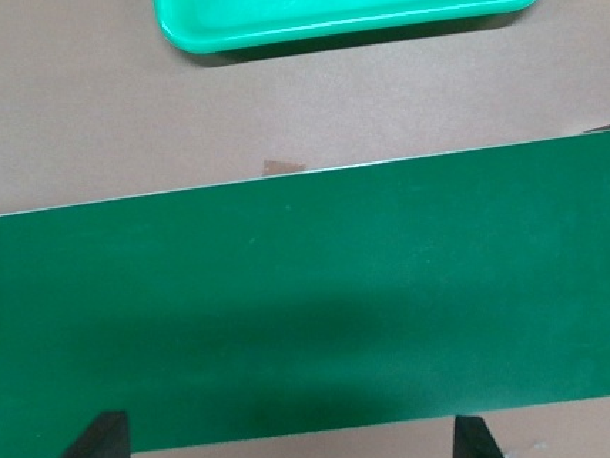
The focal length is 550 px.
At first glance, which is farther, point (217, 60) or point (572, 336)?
point (217, 60)

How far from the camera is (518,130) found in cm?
36.4

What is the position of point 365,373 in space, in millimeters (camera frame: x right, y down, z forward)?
(35, 82, 314)

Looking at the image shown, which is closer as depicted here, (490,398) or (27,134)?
(490,398)

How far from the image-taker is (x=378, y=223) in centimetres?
30.8

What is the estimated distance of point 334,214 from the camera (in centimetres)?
31.0

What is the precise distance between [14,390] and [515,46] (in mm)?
382

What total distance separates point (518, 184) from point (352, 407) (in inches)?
6.16

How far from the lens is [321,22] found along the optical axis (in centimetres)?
34.8

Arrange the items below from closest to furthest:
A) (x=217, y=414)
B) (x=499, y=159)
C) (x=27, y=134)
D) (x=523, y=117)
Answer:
(x=499, y=159), (x=217, y=414), (x=523, y=117), (x=27, y=134)

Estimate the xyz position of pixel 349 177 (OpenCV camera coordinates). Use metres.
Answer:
(0.025, -0.029, 0.308)

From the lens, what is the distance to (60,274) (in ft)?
1.07

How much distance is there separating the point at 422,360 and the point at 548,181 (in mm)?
122

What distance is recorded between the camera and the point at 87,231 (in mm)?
324

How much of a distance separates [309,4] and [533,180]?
189mm

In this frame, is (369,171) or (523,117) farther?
(523,117)

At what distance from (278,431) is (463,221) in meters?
0.16

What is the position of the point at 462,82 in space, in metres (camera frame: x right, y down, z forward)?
(0.106, -0.099, 0.366)

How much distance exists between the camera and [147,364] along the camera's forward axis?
0.33 m

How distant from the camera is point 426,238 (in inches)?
12.05

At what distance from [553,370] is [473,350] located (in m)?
0.05

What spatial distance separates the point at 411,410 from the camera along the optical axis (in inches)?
12.27

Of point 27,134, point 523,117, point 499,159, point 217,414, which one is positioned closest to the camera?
point 499,159
